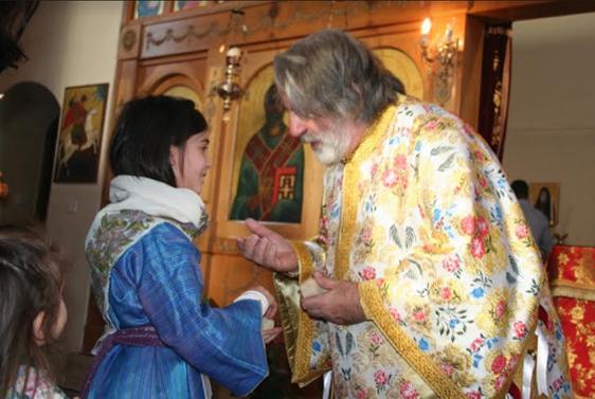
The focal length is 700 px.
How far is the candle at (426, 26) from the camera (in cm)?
452.7
